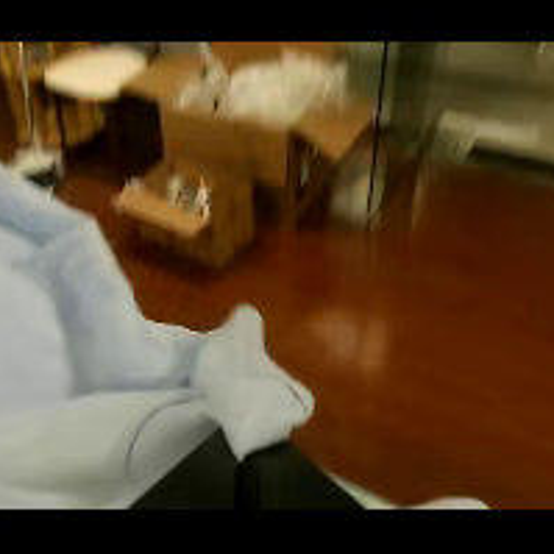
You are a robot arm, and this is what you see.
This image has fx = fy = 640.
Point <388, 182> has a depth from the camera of 249 cm.
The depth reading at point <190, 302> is 207 cm.
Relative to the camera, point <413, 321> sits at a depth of 198 cm.
